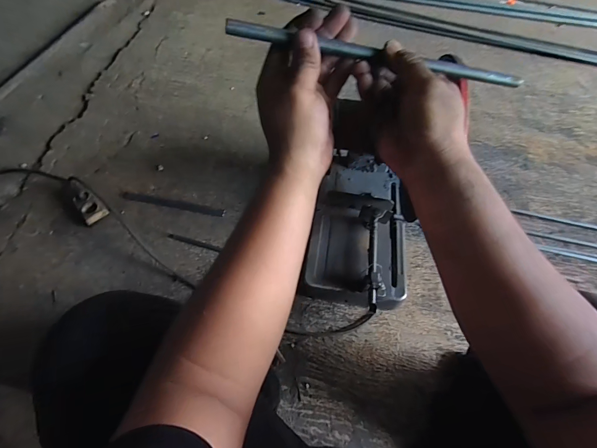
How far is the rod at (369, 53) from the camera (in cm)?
28.5
